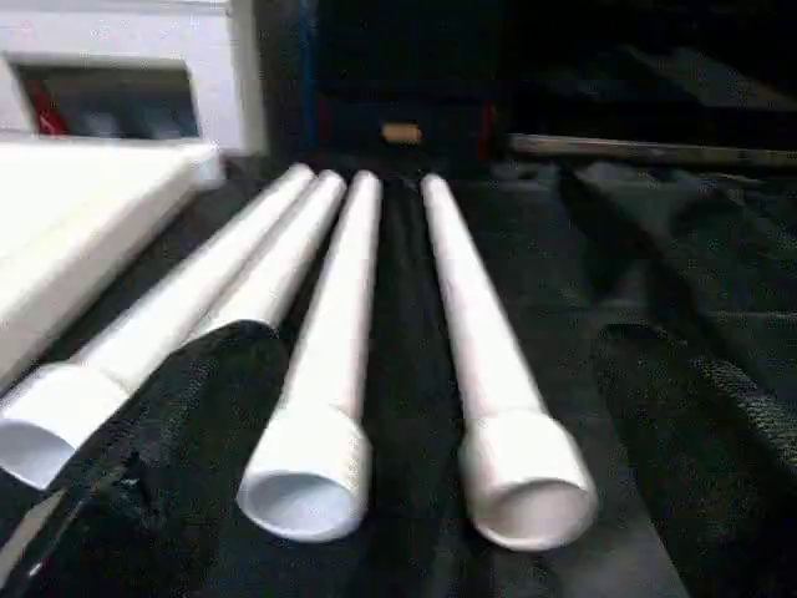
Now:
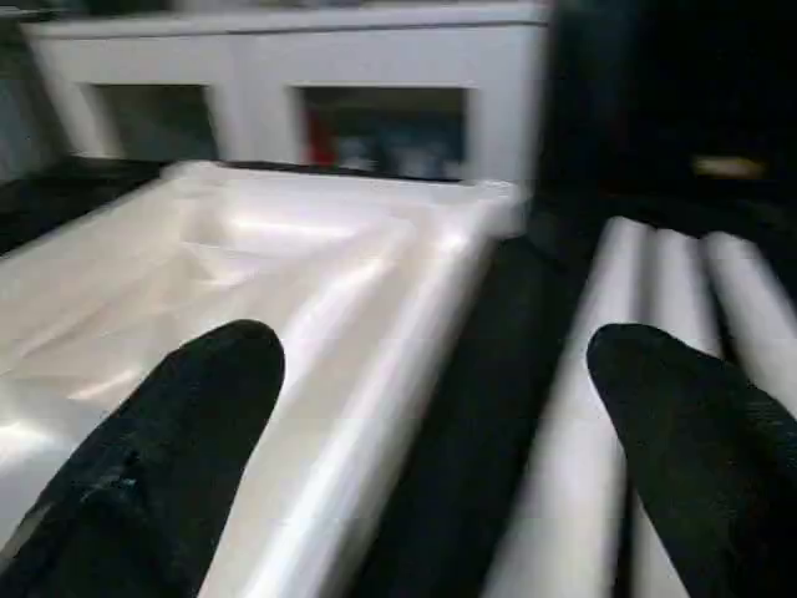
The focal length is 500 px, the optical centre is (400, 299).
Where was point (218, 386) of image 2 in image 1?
on the gripper
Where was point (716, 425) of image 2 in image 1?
on the gripper
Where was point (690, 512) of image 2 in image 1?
on the gripper
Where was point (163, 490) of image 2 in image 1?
on the gripper
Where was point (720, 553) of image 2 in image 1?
on the gripper
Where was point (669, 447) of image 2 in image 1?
on the gripper
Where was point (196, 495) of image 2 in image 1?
on the gripper
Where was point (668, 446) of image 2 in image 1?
on the gripper
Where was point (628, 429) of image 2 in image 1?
on the gripper
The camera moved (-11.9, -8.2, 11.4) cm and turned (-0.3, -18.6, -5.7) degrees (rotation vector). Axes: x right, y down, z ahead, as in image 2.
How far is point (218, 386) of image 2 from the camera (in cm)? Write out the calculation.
Match in image 1: it moves with the camera, so can't triangulate
Depth by eye ≈ 7.5 cm
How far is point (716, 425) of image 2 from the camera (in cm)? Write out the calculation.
Match in image 1: it moves with the camera, so can't triangulate
Depth by eye ≈ 6.9 cm
